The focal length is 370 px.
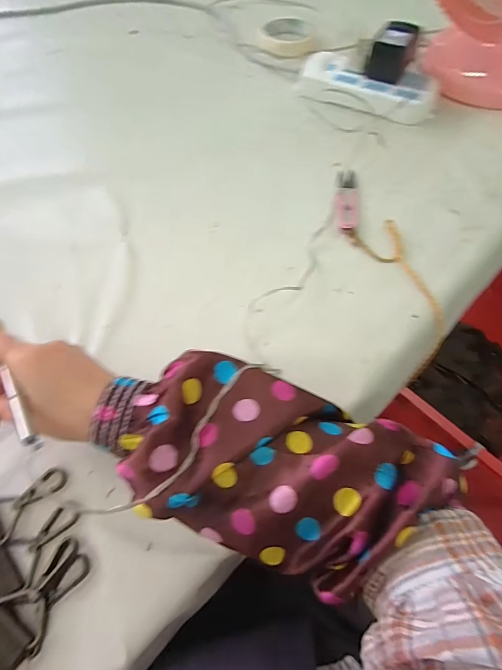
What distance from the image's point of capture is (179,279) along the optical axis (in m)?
0.39

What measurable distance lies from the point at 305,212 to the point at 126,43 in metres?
0.49

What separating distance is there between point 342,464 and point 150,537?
160 mm

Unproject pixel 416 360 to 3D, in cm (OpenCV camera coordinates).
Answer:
(16.3, 2.5, 36.2)

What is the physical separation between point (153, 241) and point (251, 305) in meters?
0.15

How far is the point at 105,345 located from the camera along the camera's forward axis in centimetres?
36.5

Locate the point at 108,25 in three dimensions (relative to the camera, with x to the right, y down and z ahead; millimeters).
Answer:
(-252, -546, 648)

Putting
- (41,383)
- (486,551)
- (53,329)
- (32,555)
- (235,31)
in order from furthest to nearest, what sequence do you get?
(235,31)
(53,329)
(32,555)
(41,383)
(486,551)

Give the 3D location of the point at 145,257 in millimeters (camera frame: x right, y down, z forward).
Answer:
(-118, -86, 412)

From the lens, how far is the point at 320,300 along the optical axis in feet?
1.24

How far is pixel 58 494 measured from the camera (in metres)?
0.30

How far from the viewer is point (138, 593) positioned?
268 millimetres

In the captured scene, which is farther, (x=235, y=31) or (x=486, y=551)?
(x=235, y=31)

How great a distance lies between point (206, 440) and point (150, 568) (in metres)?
0.12

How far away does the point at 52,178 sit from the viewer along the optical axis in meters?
0.50

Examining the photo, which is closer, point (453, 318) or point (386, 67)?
point (453, 318)

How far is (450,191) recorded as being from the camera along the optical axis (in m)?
0.43

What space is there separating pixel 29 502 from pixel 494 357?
112.5 centimetres

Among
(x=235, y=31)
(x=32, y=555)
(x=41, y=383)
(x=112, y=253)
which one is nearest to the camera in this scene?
(x=41, y=383)

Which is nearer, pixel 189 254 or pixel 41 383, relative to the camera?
pixel 41 383

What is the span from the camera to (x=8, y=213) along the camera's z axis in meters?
0.47

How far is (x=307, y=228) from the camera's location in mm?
419

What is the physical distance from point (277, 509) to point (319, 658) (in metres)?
0.12
